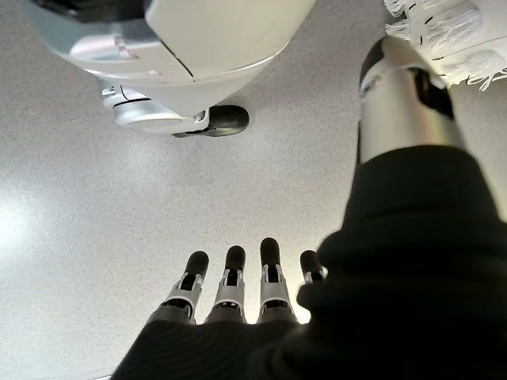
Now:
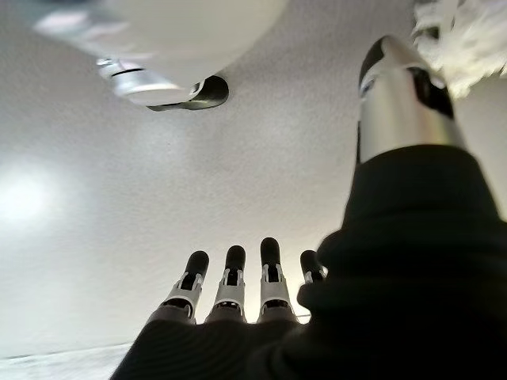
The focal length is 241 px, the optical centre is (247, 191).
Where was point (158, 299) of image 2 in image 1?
hidden
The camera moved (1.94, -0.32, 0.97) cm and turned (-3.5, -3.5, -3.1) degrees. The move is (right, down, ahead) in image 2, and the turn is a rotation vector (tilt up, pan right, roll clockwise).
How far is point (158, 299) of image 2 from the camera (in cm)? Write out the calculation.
In image 1: hidden, so can't triangulate
Estimated depth ~ 62.2 cm
